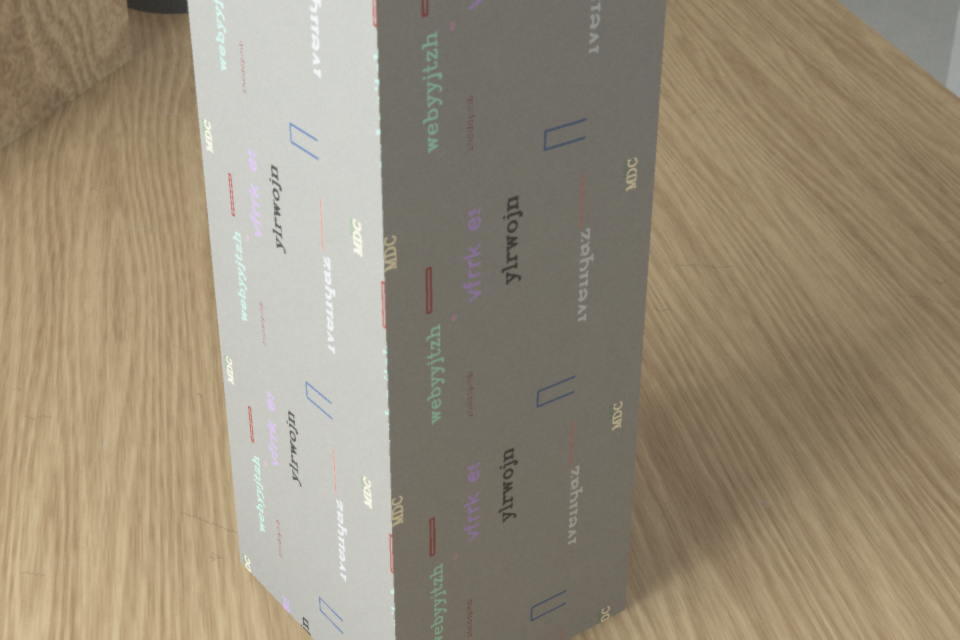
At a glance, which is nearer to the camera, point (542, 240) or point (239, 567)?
point (542, 240)

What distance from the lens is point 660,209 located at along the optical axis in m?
0.589

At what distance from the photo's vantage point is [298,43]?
0.291 m

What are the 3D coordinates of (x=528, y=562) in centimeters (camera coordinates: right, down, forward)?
(1.1, 5.6, 35.5)

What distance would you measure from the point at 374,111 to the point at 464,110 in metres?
0.019

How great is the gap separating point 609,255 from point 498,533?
0.224ft

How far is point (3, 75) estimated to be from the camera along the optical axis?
62.7 cm

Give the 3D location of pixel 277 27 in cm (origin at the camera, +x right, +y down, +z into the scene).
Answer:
(-3.9, -5.7, 29.6)

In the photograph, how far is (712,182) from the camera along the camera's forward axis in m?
0.611

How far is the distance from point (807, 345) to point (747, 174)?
134 mm

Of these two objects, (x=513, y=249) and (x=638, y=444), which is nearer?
(x=513, y=249)

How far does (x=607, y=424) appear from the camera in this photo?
351mm

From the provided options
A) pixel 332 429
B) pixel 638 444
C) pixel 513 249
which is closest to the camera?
pixel 513 249

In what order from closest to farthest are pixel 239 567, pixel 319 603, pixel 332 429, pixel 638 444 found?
1. pixel 332 429
2. pixel 319 603
3. pixel 239 567
4. pixel 638 444

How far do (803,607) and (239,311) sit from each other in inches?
6.36

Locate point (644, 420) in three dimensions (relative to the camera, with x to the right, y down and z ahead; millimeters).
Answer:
(50, 31, 463)

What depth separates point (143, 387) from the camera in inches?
18.80

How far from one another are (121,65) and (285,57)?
1.459 ft

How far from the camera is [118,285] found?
1.754ft

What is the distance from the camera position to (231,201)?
338mm

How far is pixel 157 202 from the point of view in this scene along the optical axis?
592 millimetres

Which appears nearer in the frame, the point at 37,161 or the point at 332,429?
the point at 332,429

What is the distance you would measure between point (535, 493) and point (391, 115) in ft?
0.352
